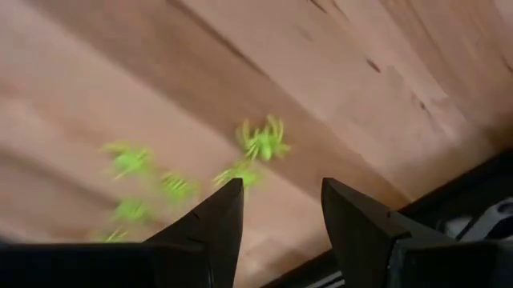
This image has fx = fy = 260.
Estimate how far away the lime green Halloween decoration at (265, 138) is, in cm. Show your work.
Physical size: about 2.4 cm
Edge pixels: (241, 144), (282, 134)
Size in pixels = sqrt((282 - 241)^2 + (144 - 134)^2) = 42 px
Depth = focal length * physical size / size in pixels = 260 * 2.4 / 42 = 14.9 cm
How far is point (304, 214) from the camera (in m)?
0.186
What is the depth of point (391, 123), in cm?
14.1
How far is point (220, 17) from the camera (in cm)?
11.0
